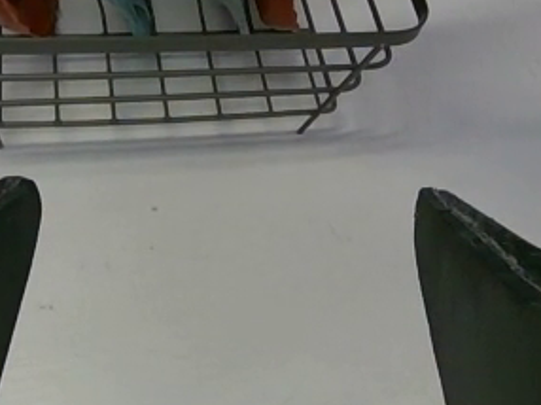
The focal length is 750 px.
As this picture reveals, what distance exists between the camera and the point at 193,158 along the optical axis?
42.6 centimetres

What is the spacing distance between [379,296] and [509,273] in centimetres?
31.5

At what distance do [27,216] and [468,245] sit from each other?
0.288 feet

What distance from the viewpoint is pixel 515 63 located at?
521mm

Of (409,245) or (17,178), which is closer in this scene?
(17,178)

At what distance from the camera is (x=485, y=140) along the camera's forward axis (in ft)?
1.571

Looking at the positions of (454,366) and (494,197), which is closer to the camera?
(454,366)

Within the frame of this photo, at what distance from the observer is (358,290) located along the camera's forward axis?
40.9 centimetres

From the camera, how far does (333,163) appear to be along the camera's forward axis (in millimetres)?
445

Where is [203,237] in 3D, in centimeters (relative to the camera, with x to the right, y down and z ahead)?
(-3.6, 1.8, 40.3)

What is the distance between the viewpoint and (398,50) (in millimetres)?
502

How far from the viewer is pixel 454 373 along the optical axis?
123mm

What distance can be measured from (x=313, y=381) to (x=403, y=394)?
47 mm

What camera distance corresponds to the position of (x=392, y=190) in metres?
0.445

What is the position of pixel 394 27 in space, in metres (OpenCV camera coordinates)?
(0.086, -0.123, 0.511)

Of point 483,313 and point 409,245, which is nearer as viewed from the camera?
point 483,313

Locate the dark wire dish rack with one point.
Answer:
[157, 84]

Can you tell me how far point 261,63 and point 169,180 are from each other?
105 millimetres
